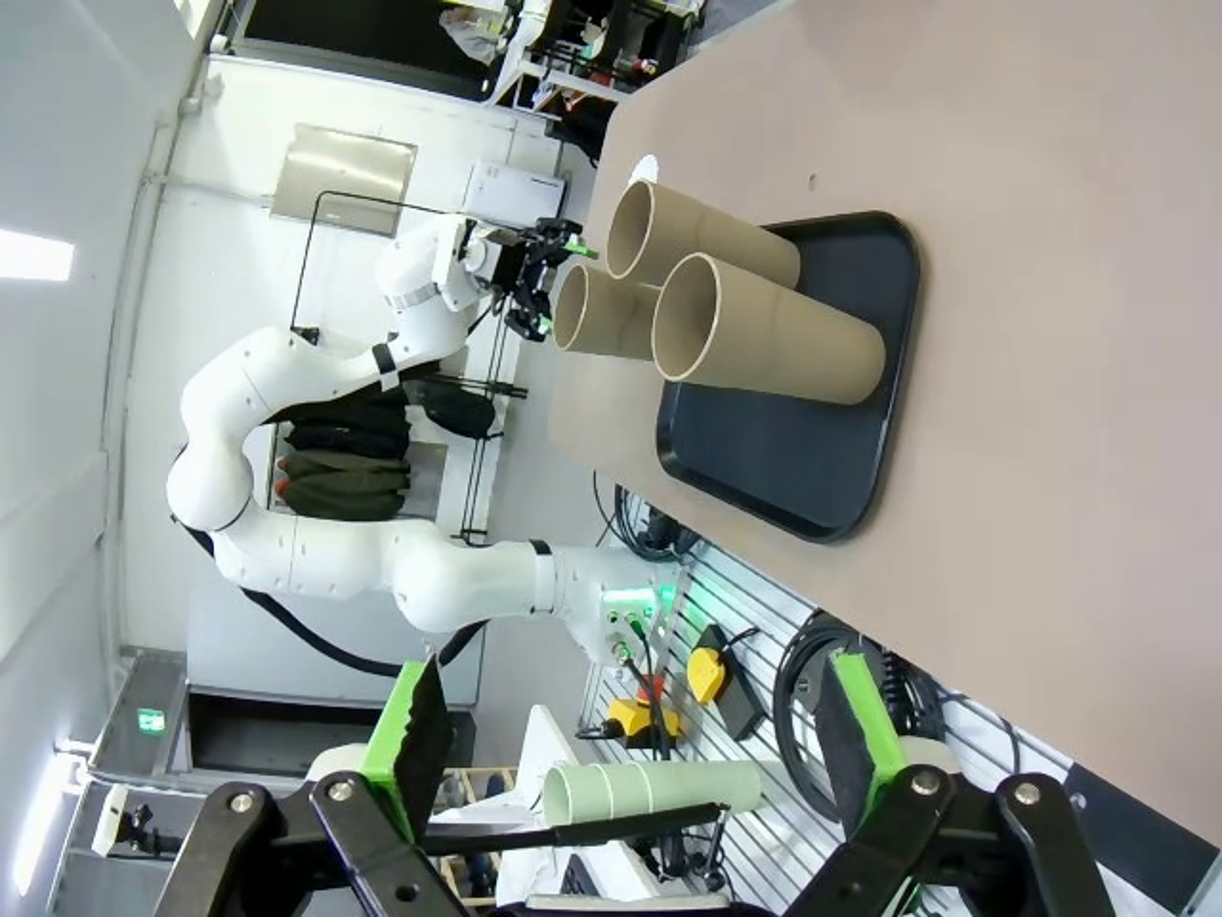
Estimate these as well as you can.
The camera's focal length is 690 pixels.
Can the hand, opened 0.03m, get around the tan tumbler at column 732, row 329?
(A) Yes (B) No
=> B
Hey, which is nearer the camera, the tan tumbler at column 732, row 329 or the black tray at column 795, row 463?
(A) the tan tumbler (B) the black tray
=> A
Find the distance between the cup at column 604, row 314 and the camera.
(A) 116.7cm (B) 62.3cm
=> B
